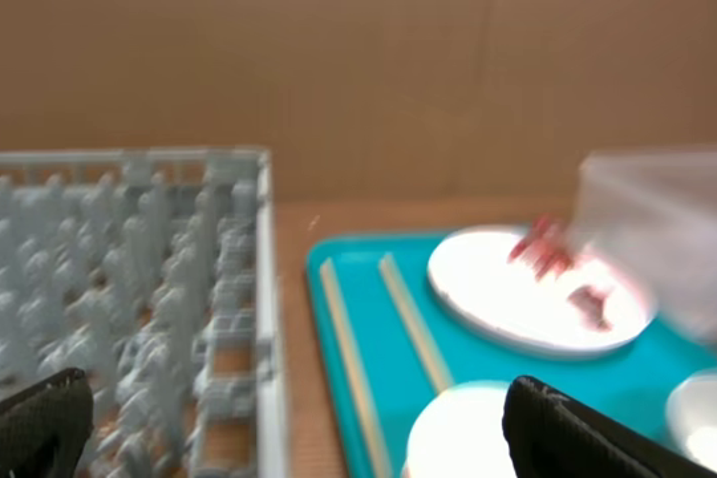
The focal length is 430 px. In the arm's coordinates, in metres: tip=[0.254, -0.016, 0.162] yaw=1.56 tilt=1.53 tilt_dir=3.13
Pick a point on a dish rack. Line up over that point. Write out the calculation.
Dish rack: at (81, 259)
Where the gripper would land: below the image
Error right in the image ≈ -0.205 m
Error up in the image ≈ 0.281 m
Image right, in the arm's axes = (cos(yaw), sin(yaw)) = (cos(1.56), sin(1.56)) = (0.011, 1.000)
Image up, in the arm's axes = (-sin(yaw), cos(yaw)) = (-1.000, 0.011)
Move = error right · image right + error up · image up = -0.205 · (0.011, 1.000) + 0.281 · (-1.000, 0.011) = (-0.283, -0.202) m
Target = tip + move = (0.254, -0.016) + (-0.283, -0.202) = (-0.029, -0.218) m
Length of the move = √((-0.283)² + (-0.202)²) = 0.348 m
Lined up to begin with (within 0.02 m)? 0.348 ≥ 0.02, so no
